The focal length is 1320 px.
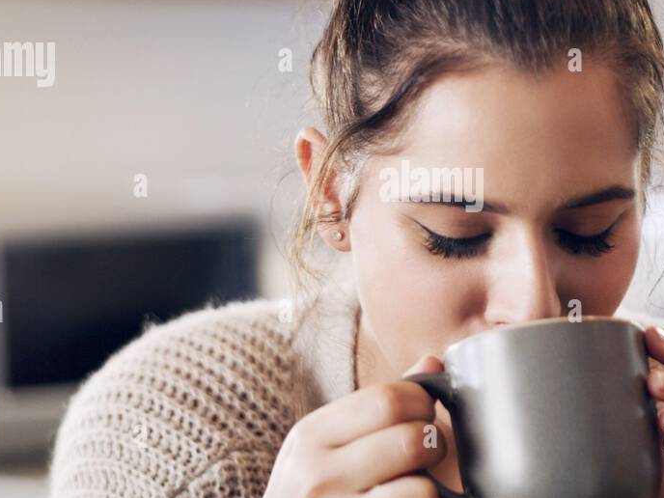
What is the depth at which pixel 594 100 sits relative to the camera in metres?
0.59

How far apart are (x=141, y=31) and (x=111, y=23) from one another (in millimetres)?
50

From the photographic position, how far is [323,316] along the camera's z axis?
745mm

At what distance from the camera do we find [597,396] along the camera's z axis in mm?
478

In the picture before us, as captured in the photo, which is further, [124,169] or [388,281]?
[124,169]

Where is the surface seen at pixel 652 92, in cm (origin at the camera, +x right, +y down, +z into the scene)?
(16, -8, 65)

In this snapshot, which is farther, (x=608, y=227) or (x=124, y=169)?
(x=124, y=169)

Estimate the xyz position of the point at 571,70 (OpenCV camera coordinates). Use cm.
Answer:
(11, -8, 59)

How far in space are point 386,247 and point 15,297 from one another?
3.04 feet

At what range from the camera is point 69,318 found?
4.93ft

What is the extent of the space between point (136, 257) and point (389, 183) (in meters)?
0.99

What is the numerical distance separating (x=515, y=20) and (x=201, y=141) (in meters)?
1.52

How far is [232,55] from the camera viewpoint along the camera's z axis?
2153mm

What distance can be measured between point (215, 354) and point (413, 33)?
0.22 meters

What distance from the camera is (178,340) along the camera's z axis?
2.42 feet

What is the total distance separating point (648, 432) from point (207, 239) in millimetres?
1157

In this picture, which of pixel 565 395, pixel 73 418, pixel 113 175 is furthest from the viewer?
pixel 113 175

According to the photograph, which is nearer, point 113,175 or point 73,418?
point 73,418

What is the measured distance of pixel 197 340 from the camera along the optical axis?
73cm

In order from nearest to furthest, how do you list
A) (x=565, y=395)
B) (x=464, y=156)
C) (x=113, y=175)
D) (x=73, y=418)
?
1. (x=565, y=395)
2. (x=464, y=156)
3. (x=73, y=418)
4. (x=113, y=175)

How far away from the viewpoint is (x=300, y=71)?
0.73 m

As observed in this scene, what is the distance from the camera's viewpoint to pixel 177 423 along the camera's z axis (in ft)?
2.28

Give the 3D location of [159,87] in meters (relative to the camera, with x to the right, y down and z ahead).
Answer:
(-0.27, -0.25, 2.07)
